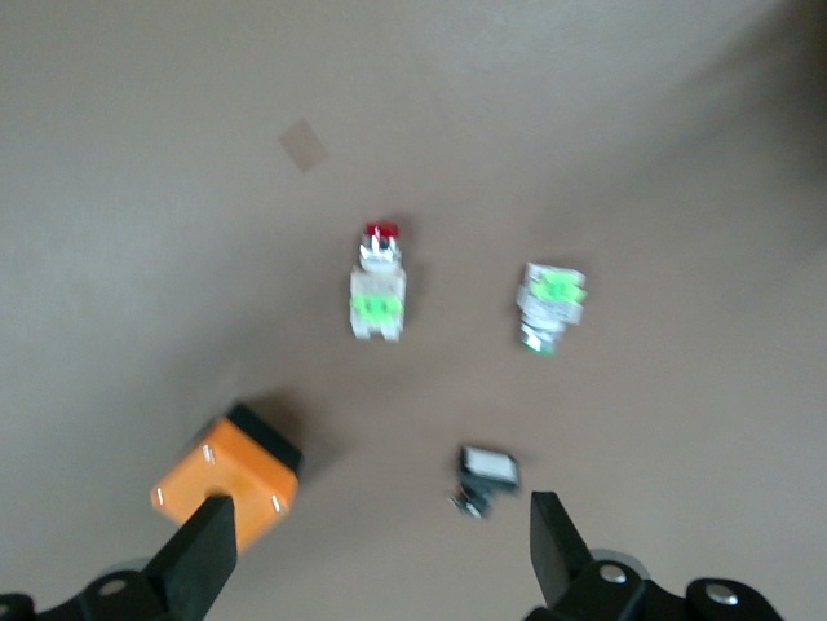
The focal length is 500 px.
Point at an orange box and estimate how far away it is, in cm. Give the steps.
Location: (242, 459)
Edges: (195, 448), (274, 525)
Size in pixels = √((274 - 195)² + (525 - 448)²) = 110 px
True size ≈ 8.2 cm
Distance = focal length × true size / size in pixels = 500 × 8.2 / 110 = 37.3 cm
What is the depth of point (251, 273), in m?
0.372
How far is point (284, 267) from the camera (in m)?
0.371
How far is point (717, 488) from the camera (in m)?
0.451
